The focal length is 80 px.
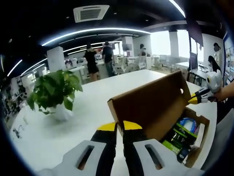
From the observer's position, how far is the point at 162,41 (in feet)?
12.966

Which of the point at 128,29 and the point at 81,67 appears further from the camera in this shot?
the point at 128,29

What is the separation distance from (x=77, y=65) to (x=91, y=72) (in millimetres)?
2972

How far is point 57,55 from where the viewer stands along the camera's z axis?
345.8 centimetres

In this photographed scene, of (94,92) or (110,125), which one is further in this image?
(94,92)

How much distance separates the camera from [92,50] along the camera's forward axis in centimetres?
228.1

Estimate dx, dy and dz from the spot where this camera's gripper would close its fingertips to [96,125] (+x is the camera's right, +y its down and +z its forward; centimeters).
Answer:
(-10.9, 13.7, 20.9)

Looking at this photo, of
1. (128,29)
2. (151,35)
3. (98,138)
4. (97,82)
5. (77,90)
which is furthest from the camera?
(151,35)

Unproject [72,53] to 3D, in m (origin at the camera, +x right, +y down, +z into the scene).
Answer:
(-3.818, -2.705, 5.024)

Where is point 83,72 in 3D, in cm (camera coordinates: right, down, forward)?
(-158.8, -66.4, 303.7)

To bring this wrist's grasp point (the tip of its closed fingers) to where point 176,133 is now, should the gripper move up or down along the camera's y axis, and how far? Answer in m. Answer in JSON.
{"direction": "down", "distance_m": 0.106}

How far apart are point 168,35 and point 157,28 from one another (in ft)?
2.765

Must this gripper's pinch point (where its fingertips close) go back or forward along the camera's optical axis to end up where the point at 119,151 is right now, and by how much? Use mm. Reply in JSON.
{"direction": "forward", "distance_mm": 85}

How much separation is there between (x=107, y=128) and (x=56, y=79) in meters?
0.315

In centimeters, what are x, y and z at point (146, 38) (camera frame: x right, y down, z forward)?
(210.1, -379.0, 490.1)

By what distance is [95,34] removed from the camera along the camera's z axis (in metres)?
4.099

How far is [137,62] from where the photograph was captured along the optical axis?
9.951 feet

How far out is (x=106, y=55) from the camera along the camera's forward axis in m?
2.684

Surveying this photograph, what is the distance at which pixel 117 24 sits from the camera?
3.385 metres

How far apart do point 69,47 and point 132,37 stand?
17.591 feet

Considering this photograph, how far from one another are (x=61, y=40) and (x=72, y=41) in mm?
1097

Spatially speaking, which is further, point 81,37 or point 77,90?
point 81,37

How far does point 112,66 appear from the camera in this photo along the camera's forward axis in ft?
9.548

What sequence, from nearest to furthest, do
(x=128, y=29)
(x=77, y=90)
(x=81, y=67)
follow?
(x=77, y=90)
(x=81, y=67)
(x=128, y=29)

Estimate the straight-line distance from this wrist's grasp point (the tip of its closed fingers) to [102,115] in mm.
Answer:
313

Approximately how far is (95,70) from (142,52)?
79.94 inches

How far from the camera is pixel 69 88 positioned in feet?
1.161
